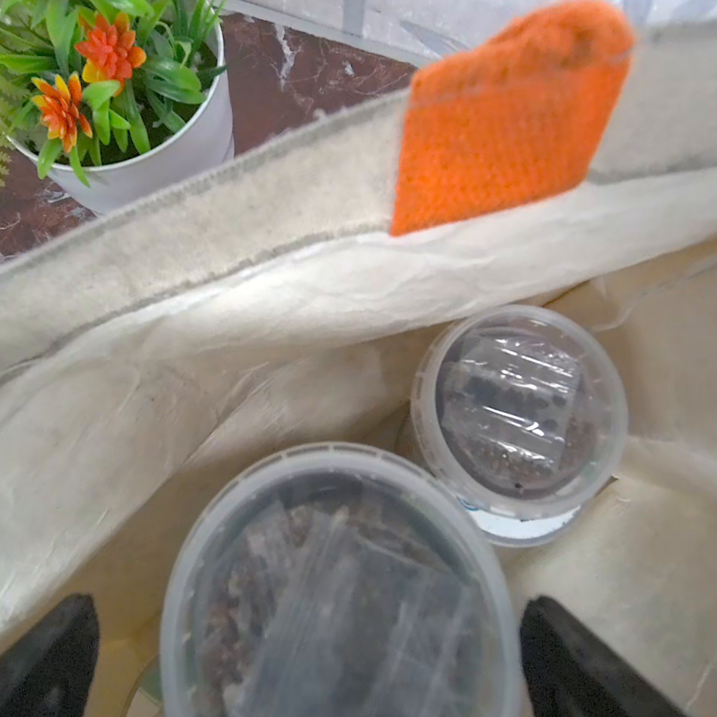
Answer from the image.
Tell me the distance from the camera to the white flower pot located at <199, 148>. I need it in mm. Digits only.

254

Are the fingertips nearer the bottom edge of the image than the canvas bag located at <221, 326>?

Yes

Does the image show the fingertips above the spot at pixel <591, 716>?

Yes

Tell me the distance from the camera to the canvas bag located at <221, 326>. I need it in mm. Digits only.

116

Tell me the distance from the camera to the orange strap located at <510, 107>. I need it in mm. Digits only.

76

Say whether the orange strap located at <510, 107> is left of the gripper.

No

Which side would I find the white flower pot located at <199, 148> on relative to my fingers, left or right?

left

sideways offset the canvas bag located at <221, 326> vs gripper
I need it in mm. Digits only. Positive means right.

-22

